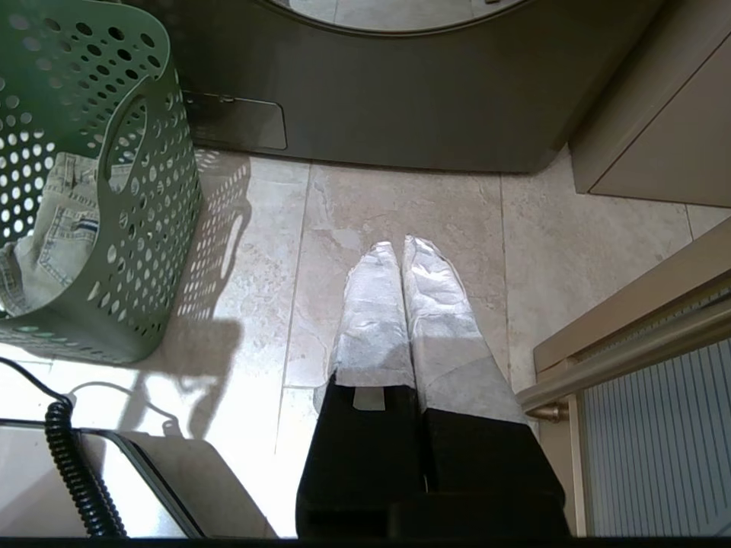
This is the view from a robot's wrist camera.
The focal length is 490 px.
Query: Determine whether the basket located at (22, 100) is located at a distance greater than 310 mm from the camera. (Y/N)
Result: Y
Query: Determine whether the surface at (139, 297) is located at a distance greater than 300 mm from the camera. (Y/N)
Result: Y
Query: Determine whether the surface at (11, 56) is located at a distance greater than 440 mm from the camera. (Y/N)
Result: Y
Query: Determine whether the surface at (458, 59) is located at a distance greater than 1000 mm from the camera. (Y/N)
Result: N
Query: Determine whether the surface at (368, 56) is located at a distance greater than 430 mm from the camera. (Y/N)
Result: Y
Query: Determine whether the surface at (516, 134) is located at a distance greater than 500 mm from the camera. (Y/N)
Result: Y
